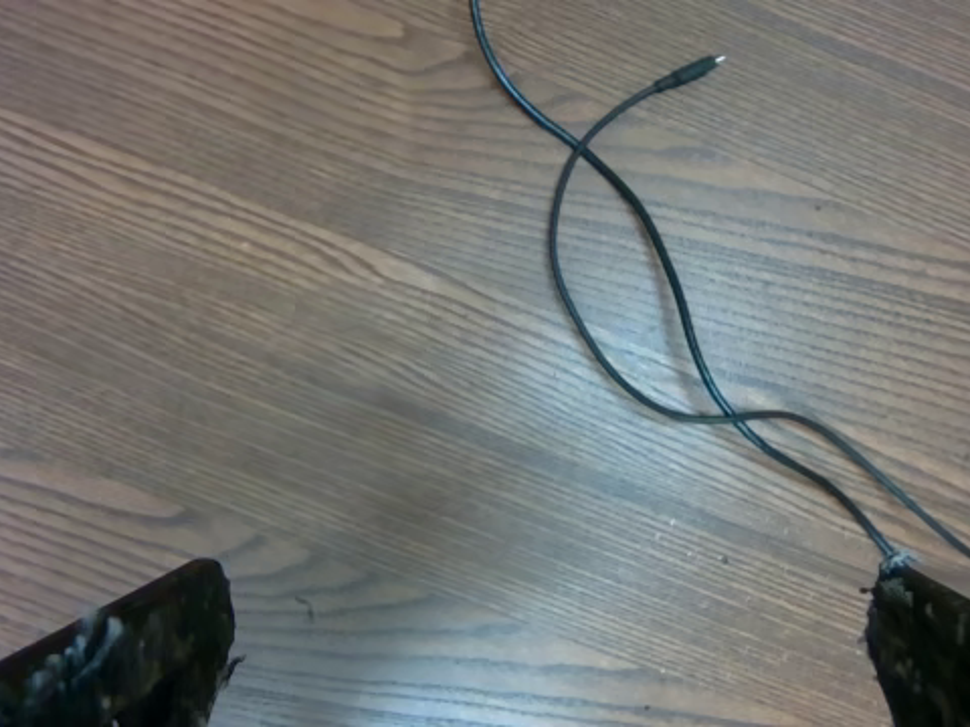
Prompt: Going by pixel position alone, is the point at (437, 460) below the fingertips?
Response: No.

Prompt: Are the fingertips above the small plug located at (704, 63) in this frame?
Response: No.

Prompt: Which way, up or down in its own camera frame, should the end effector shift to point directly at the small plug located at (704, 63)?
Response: In the camera picture, the vertical way to aim at the small plug located at (704, 63) is up.

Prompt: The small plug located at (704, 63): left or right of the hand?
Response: For alignment with the small plug located at (704, 63), the direction of travel is right.

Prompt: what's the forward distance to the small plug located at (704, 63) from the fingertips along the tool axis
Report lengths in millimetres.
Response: Only counting the approach direction, the small plug located at (704, 63) is forward of the fingertip plane by 340 mm.

